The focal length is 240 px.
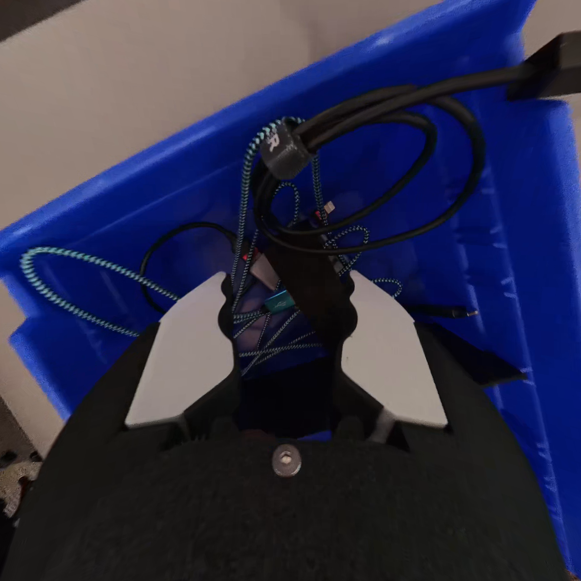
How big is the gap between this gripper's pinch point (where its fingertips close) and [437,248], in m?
0.09

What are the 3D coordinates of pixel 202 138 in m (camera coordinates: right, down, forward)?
(-0.029, -0.050, 0.080)

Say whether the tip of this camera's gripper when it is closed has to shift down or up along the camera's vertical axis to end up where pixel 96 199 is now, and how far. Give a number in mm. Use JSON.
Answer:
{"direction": "up", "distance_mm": 24}

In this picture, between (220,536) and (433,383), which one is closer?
(220,536)

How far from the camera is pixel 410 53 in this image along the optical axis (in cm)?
7.4

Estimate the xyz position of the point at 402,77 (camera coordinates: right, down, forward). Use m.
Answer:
(0.039, -0.074, 0.085)

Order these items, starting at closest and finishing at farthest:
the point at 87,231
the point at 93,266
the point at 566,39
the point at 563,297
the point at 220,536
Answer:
the point at 220,536
the point at 566,39
the point at 563,297
the point at 87,231
the point at 93,266

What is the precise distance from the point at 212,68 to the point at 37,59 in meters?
0.12

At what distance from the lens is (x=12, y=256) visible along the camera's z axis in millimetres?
100

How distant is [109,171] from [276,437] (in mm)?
149

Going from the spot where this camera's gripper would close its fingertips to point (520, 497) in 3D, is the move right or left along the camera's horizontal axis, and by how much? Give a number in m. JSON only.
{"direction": "right", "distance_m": 0.046}

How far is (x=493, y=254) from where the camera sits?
0.11 metres

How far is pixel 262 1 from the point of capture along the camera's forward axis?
0.15 m

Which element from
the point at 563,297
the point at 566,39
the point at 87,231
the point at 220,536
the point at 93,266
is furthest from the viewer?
the point at 93,266

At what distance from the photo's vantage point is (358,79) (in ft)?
0.25

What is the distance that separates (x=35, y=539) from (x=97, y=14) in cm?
26.3

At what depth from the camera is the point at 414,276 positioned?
7.06 inches

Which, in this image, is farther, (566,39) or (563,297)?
(563,297)

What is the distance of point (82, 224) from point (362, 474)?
13.0 centimetres

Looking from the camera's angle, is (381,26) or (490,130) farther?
(381,26)

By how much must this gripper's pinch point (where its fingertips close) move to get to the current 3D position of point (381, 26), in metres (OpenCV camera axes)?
(0.057, -0.151, 0.006)

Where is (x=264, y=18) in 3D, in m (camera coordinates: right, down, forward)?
(-0.016, -0.170, 0.152)

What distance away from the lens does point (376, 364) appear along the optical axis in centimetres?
7.4

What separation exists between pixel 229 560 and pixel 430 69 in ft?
0.47

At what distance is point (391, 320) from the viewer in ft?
0.30

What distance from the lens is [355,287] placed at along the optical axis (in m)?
0.11

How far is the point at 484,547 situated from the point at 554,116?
4.17 inches
